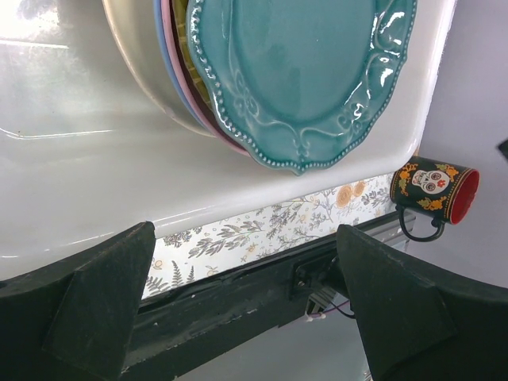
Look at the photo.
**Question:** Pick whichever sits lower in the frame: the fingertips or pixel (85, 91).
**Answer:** the fingertips

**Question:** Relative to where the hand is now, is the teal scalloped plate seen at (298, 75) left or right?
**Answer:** right

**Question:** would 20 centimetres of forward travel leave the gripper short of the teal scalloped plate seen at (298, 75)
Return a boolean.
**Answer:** false

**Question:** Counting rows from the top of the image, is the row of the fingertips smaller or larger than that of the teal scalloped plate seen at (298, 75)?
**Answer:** larger

